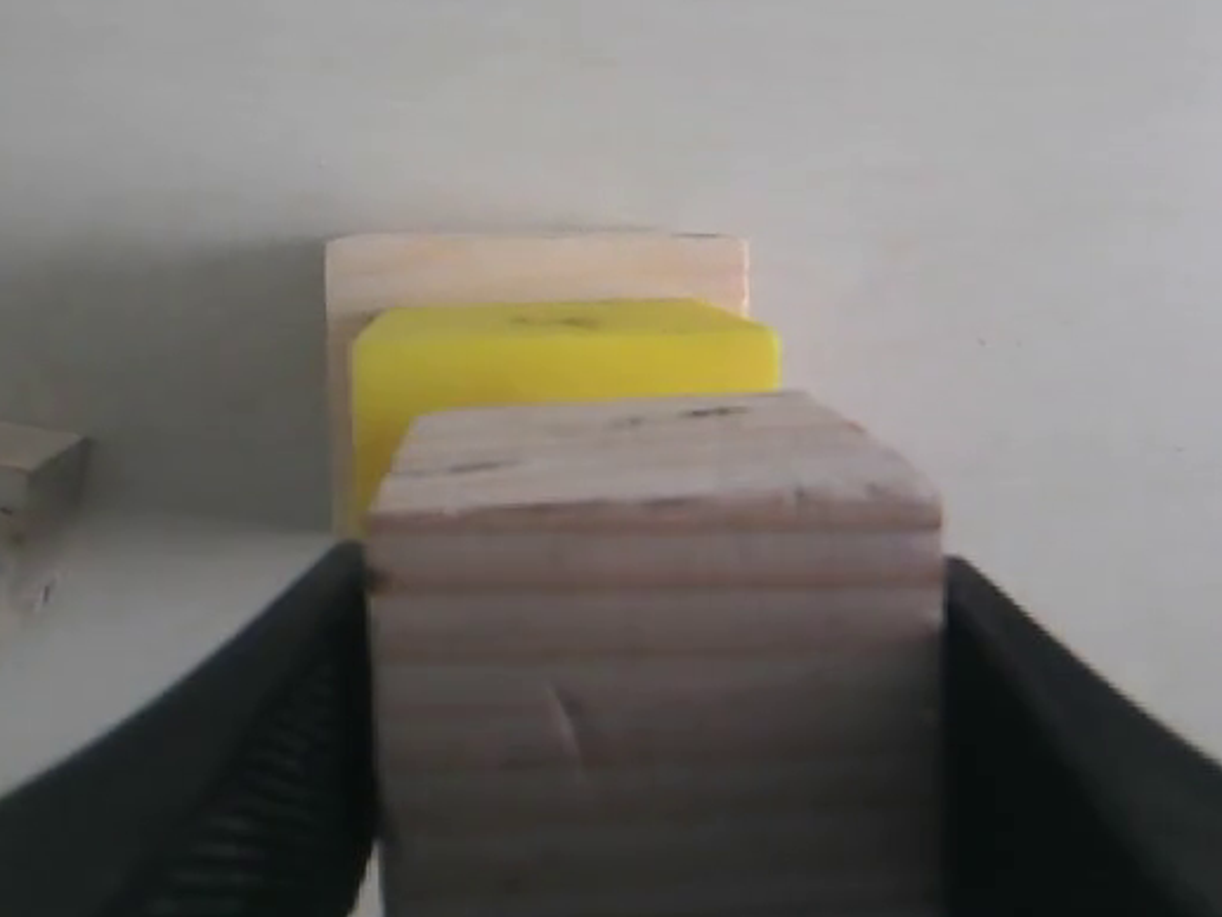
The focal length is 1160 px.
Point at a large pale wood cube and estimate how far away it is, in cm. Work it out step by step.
Location: (658, 613)
Edge pixels: (377, 678), (937, 653)
Apparent size = sqrt((937 - 377)^2 + (678 - 653)^2) = 561 px
True size ≈ 4.8 cm
Depth = focal length * true size / apparent size = 1160 * 4.8 / 561 = 9.9 cm
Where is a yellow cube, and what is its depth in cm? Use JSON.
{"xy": [421, 360], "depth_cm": 15.8}
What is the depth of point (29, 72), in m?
0.276
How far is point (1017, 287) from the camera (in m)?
0.318
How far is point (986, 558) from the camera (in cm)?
32.5
